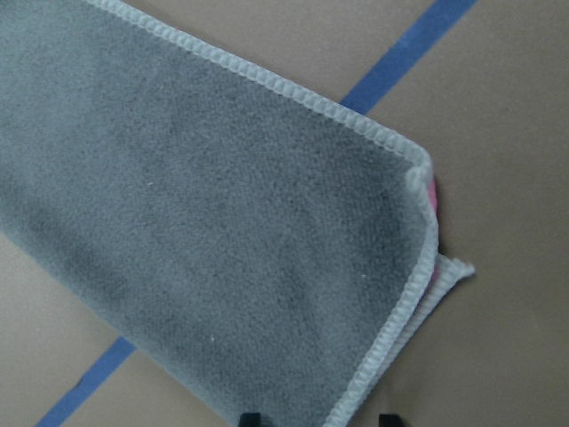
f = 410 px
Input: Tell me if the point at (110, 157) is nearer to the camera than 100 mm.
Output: Nope
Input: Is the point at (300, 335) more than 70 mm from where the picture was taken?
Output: Yep
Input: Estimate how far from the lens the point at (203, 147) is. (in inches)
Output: It's roughly 6.6 in from the lens.
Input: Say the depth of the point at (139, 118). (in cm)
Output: It's roughly 17.7 cm from the lens.
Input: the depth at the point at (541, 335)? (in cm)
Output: Roughly 13.4 cm from the viewpoint.
